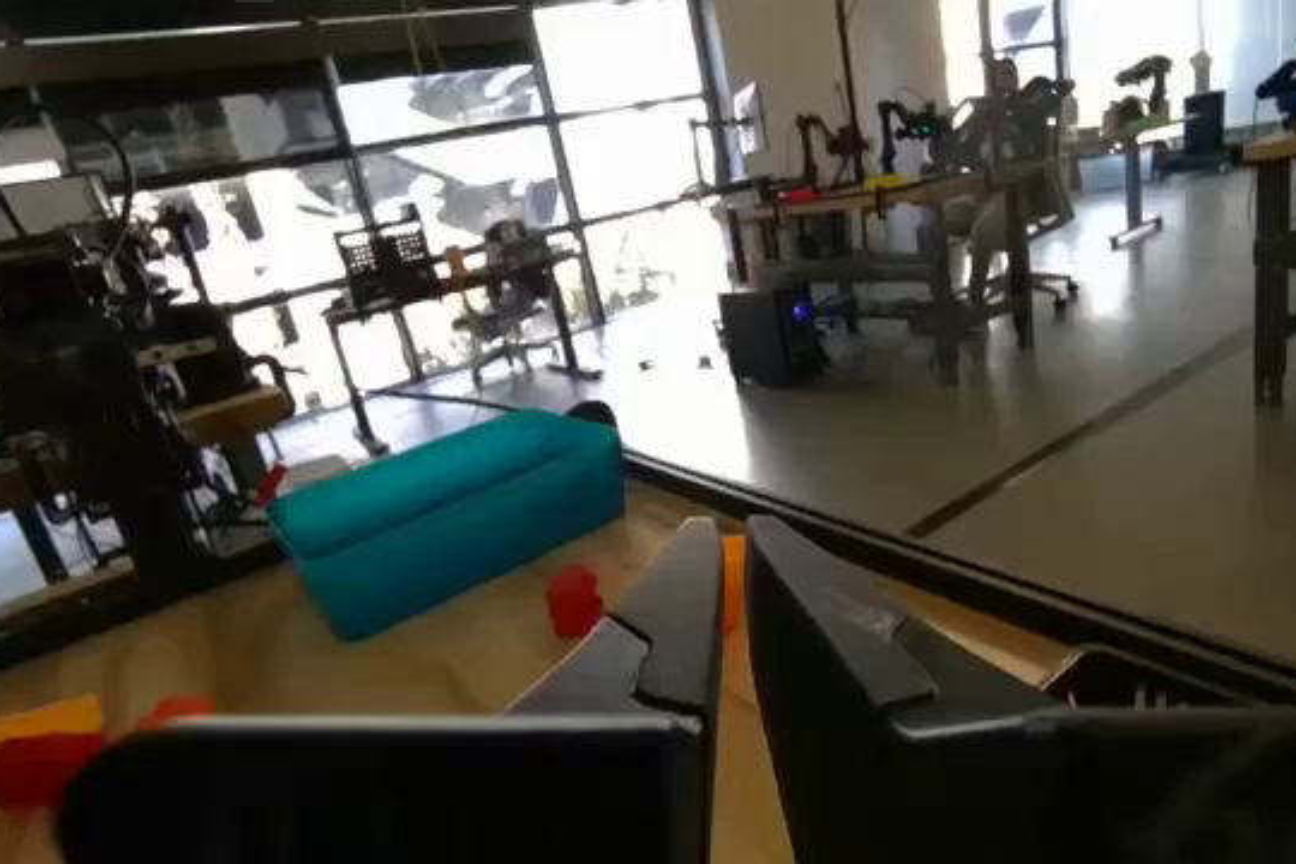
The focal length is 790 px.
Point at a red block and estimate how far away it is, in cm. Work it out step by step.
Location: (30, 766)
Edges: (41, 738), (48, 805)
Size in the image = sqrt((48 - 41)^2 + (805 - 738)^2) = 67 px
Physical size: about 3.6 cm
Distance from the camera = focal length * physical size / size in the image = 790 * 3.6 / 67 = 42.4 cm
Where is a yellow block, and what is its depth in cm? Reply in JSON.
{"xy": [66, 718], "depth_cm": 46.1}
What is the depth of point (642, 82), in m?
4.779
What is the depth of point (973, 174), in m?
3.155
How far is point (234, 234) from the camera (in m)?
4.050
